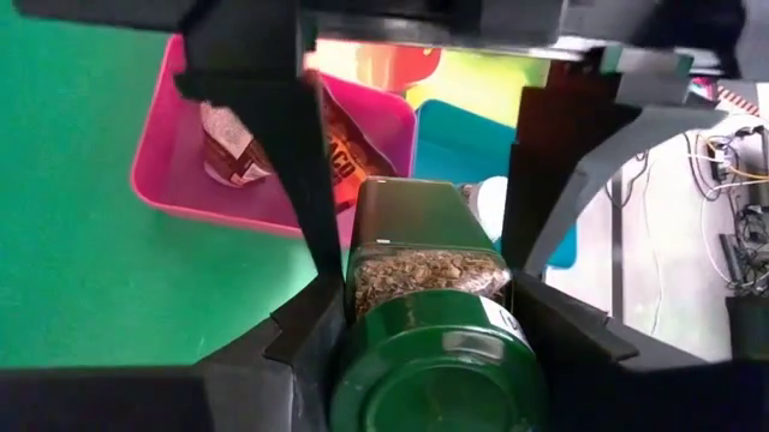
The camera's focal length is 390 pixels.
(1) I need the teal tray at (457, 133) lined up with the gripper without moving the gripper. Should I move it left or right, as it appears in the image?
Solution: left
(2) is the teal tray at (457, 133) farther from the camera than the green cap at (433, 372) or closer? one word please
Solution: farther
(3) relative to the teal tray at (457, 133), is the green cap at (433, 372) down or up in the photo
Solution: down
